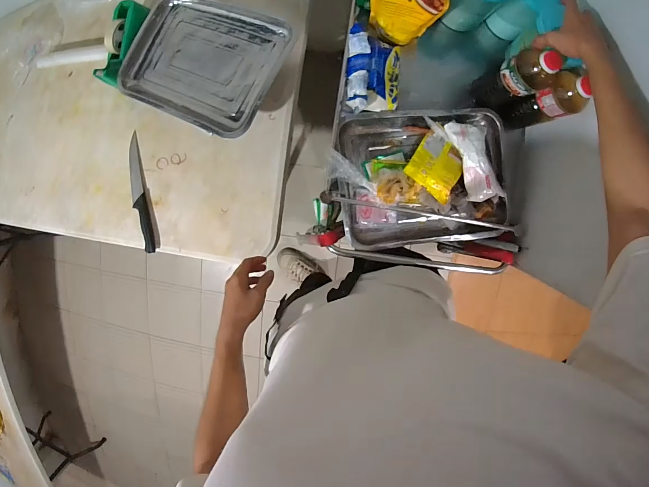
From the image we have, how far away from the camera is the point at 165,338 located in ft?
5.28

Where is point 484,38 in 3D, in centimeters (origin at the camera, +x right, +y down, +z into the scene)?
(36.8, -47.1, 62.2)

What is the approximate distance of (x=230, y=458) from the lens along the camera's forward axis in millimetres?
226

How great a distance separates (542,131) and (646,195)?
469 millimetres

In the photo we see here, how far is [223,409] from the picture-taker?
44.5 centimetres

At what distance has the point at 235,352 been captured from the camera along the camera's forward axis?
496mm

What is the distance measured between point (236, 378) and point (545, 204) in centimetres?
66.9

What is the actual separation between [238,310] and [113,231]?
17.45 inches

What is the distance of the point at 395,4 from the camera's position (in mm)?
489

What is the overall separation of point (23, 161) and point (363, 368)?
1047 mm

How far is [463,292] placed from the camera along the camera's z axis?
4.836 ft

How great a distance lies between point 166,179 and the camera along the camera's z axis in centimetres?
69.6

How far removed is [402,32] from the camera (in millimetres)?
567

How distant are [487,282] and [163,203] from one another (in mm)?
1374

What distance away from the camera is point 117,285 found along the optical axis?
153.8 cm

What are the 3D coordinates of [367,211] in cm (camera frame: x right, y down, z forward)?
(8.3, -6.4, 66.9)

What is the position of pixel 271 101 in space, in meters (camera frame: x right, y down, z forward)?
(-0.103, -0.281, 0.635)
